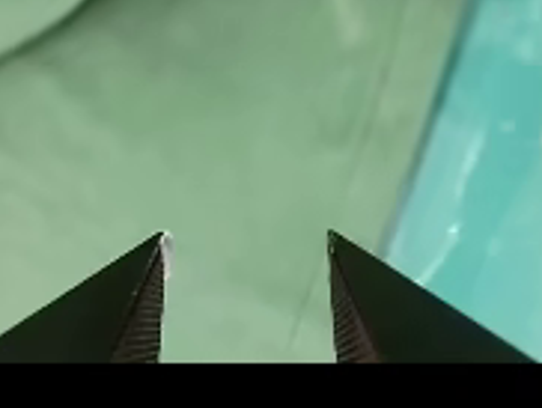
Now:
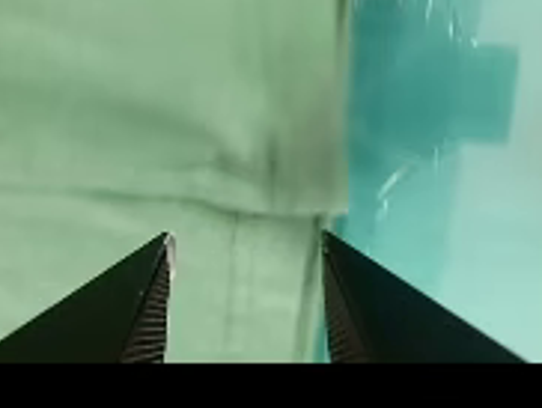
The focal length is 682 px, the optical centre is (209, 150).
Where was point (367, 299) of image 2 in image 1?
on the gripper
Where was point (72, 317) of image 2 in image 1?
on the gripper
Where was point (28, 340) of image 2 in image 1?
on the gripper
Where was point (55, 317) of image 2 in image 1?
on the gripper
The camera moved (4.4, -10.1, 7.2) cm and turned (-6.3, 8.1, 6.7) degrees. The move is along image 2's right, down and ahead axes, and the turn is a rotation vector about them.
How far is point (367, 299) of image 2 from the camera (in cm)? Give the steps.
Match in image 1: it moves with the camera, so can't triangulate
Estimated depth ≈ 12.6 cm
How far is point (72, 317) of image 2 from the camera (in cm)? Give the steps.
Match in image 1: it moves with the camera, so can't triangulate
Estimated depth ≈ 12.0 cm
